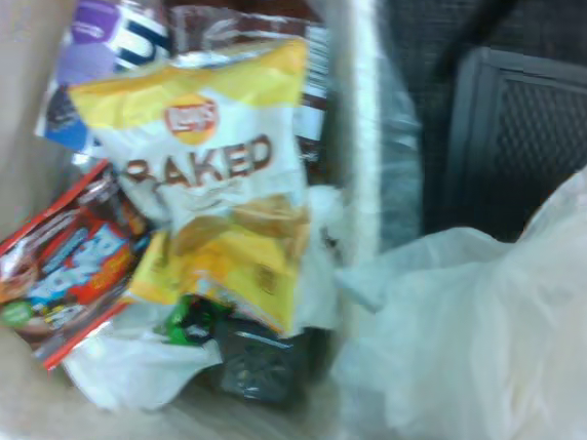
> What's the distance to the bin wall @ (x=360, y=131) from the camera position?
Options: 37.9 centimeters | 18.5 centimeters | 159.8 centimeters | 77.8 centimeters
37.9 centimeters
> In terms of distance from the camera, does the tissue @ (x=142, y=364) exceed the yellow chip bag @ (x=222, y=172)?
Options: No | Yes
Yes
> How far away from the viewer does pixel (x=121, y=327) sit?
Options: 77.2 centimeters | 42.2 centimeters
42.2 centimeters
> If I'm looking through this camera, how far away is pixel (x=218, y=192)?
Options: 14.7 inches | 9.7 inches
14.7 inches
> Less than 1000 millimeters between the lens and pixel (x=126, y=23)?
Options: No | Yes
Yes
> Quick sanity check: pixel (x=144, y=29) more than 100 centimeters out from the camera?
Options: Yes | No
No
